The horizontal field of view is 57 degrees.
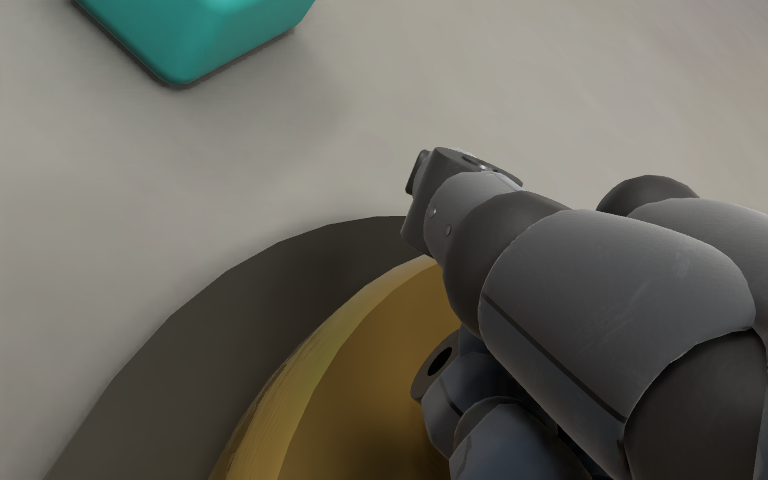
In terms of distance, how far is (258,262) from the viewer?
0.180 m

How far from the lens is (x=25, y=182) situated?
16.3cm

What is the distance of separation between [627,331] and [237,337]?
0.351ft

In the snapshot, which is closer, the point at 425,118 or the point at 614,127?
the point at 425,118

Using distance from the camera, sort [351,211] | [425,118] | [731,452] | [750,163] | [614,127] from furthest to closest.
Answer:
[750,163]
[614,127]
[425,118]
[351,211]
[731,452]

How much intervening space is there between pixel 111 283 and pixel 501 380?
96mm

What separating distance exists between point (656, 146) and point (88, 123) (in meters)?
0.346

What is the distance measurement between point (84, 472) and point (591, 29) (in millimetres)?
449

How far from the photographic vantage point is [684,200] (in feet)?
0.332

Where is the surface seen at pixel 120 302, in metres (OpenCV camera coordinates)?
(-0.059, 0.014, 0.160)

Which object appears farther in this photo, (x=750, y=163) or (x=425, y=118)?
(x=750, y=163)

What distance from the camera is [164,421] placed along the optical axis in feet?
0.462

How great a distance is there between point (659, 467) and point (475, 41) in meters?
0.316

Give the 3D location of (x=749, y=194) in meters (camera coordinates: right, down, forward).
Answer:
(0.249, -0.031, 0.487)

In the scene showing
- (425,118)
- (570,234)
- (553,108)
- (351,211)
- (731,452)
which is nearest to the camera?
(731,452)

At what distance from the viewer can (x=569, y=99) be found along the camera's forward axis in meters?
0.390

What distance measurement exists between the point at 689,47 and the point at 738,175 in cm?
18.2

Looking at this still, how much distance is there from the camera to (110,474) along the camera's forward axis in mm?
130

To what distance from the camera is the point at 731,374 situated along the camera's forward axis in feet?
0.217

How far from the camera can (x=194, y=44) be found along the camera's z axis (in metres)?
0.194

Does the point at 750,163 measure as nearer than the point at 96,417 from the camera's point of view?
No

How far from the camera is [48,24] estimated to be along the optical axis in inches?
7.67

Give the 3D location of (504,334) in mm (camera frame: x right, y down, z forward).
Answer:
(15, 12, 89)
